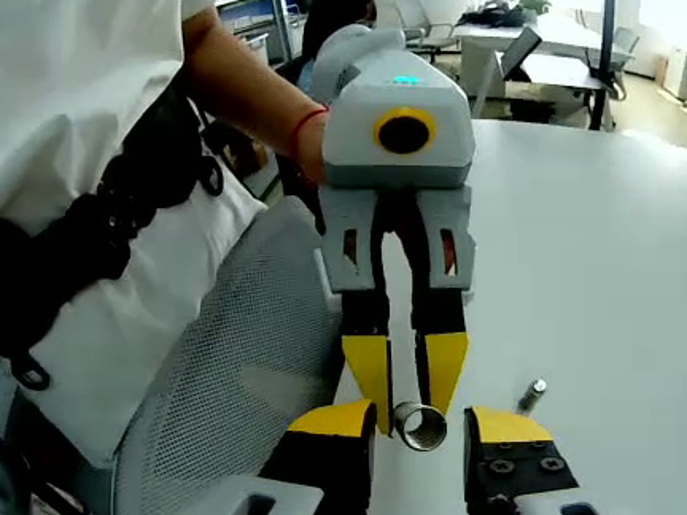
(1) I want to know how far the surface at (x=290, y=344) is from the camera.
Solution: The camera sees the surface at (x=290, y=344) at a depth of 356mm.
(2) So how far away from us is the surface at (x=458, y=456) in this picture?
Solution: The camera depth at the surface at (x=458, y=456) is 267mm.
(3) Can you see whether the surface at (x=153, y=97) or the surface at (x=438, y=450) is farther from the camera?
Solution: Seen from the camera, of the surface at (x=153, y=97) and the surface at (x=438, y=450) the further one is the surface at (x=438, y=450).
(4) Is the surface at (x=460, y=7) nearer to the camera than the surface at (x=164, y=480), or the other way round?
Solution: The nearer to the camera, of the surface at (x=164, y=480) and the surface at (x=460, y=7), is the surface at (x=164, y=480).
